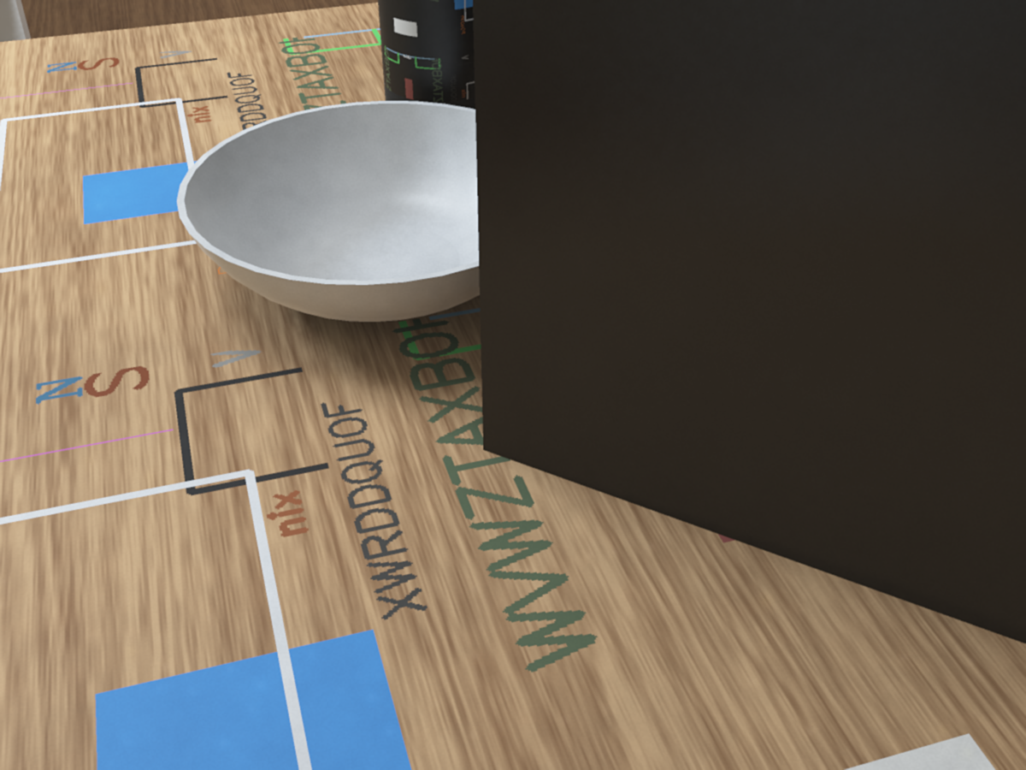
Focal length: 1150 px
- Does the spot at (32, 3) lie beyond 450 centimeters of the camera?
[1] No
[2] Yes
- 1
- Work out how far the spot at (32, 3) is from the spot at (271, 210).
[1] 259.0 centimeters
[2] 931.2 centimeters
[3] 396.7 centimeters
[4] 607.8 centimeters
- 1
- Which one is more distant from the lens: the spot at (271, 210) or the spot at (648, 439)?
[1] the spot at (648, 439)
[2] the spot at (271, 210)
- 2
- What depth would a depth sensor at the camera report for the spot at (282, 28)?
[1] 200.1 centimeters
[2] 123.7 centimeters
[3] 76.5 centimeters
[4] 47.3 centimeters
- 3
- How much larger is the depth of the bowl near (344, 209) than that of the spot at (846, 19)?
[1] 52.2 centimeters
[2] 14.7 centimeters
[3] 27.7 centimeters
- 3
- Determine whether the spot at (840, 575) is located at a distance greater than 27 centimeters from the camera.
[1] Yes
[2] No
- 1
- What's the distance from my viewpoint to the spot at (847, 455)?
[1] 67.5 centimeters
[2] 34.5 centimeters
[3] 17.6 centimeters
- 2
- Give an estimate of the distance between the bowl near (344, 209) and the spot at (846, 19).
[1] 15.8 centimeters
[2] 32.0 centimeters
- 2
